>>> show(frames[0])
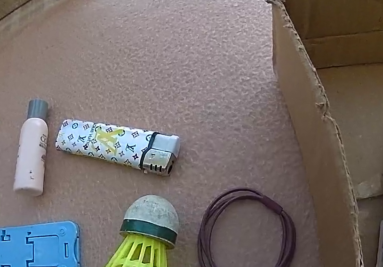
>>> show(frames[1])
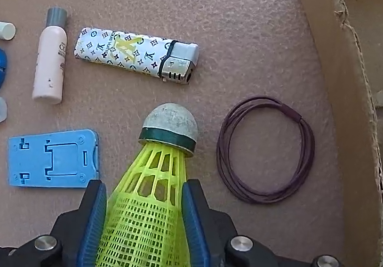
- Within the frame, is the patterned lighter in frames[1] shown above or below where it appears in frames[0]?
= above
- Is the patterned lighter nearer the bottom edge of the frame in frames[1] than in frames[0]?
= no
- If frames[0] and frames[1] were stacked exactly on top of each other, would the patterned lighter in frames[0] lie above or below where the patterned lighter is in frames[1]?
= below
